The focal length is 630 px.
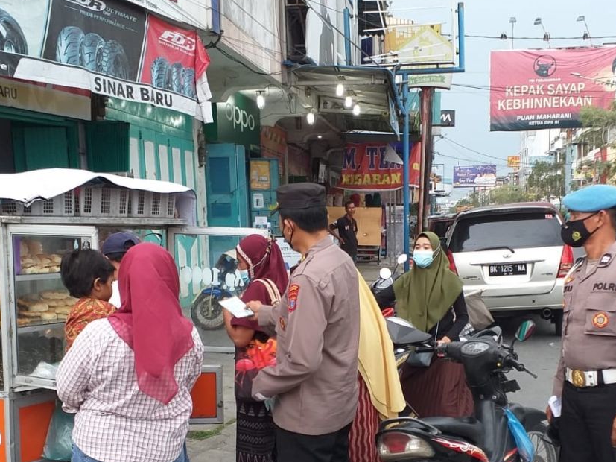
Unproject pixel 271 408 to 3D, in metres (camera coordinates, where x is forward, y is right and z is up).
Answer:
(3.16, -0.18, -0.89)

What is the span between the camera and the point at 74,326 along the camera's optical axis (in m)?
3.14

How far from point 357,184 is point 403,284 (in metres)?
11.3

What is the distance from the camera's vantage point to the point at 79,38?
5.81 m

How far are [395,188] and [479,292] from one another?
459 inches

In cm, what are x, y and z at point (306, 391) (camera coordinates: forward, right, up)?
(258, 0, -66)

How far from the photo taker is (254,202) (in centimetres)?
1209

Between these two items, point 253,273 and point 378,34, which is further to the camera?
point 378,34

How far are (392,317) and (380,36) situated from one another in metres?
17.9

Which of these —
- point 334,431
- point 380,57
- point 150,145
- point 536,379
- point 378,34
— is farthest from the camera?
point 378,34

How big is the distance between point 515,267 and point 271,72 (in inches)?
196

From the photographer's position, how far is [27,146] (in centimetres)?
709

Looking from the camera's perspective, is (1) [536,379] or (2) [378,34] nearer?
(1) [536,379]

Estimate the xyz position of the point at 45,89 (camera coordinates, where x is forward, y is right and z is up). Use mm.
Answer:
(6644, -2669, 1444)

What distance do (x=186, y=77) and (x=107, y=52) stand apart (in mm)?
1412

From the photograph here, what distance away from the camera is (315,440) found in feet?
8.52

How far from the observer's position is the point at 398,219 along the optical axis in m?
19.6

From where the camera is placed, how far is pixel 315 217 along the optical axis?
2672mm

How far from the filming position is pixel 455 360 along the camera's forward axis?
327 cm

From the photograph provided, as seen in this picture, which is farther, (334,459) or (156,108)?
(156,108)

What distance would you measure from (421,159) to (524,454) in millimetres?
16409

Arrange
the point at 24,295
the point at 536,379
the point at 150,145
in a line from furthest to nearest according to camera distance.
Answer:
1. the point at 150,145
2. the point at 536,379
3. the point at 24,295

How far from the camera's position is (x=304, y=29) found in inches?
442
